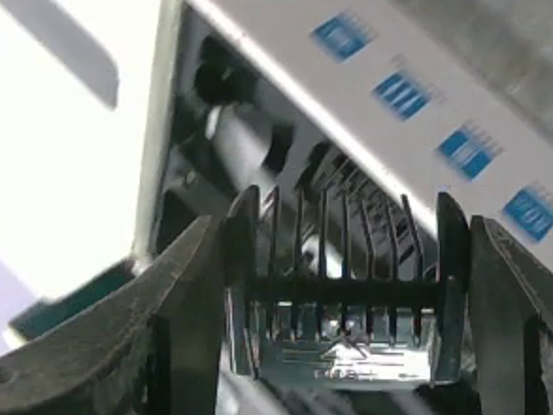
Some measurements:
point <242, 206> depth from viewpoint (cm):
14.4
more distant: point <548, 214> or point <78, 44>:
point <78, 44>
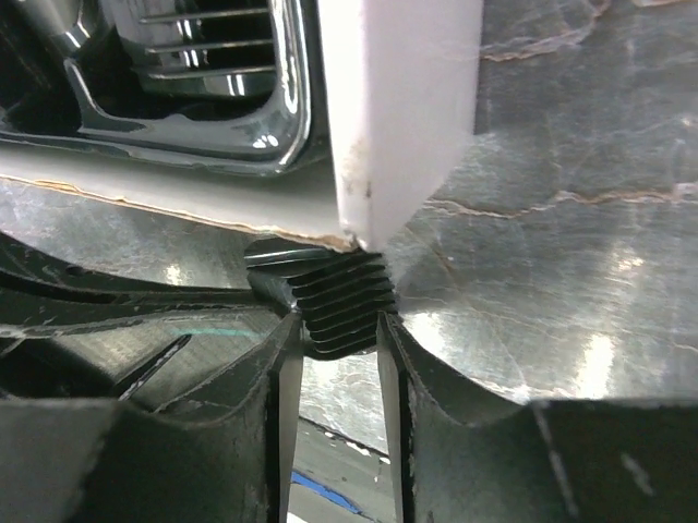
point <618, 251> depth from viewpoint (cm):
10.5
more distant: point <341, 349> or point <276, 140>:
point <341, 349>
